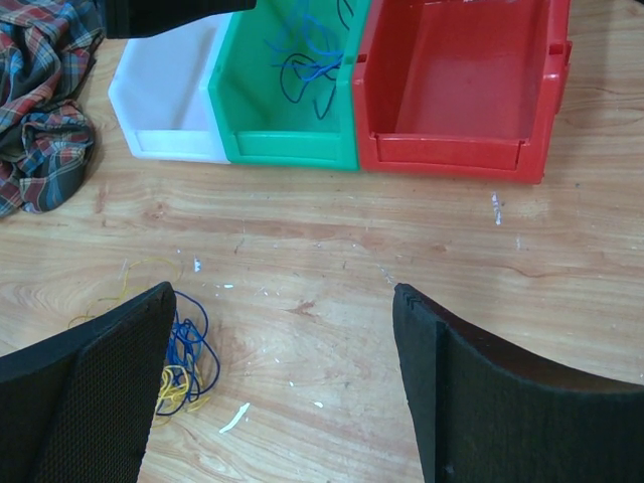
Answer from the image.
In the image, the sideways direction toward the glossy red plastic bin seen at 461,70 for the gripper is right.
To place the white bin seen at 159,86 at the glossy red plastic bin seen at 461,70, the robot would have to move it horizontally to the right in the image.
